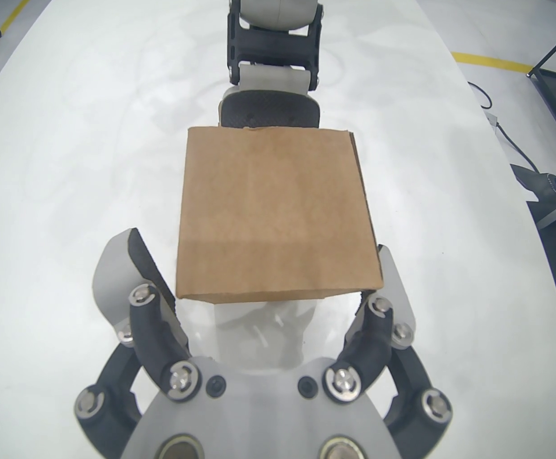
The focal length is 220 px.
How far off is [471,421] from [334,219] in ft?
0.621

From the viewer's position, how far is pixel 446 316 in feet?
0.544

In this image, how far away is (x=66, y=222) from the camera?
156 mm

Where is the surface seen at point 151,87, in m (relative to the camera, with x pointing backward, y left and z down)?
(-0.212, 0.132, -0.148)

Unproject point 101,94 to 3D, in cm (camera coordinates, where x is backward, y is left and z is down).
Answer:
(-20.3, 18.2, -14.0)

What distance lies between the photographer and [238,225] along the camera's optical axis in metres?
0.086

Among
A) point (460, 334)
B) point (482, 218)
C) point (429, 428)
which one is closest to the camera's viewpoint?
point (429, 428)

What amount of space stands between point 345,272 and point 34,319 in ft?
0.690

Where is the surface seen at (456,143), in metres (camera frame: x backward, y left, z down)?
(-0.234, -0.193, -0.093)

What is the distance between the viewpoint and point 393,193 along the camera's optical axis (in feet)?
0.660

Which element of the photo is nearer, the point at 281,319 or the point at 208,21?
the point at 281,319

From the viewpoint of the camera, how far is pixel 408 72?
10.62 inches

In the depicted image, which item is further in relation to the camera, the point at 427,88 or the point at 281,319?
the point at 427,88

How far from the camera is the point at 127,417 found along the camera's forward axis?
2.26 inches

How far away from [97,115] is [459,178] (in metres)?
0.365

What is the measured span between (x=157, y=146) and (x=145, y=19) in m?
0.213

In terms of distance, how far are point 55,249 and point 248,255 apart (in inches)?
6.86

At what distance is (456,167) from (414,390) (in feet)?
0.779

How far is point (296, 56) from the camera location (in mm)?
116

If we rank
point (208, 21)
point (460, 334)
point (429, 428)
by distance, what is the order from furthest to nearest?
point (208, 21) → point (460, 334) → point (429, 428)

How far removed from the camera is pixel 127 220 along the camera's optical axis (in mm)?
163

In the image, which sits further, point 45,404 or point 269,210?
point 45,404

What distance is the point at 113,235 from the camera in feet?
0.517
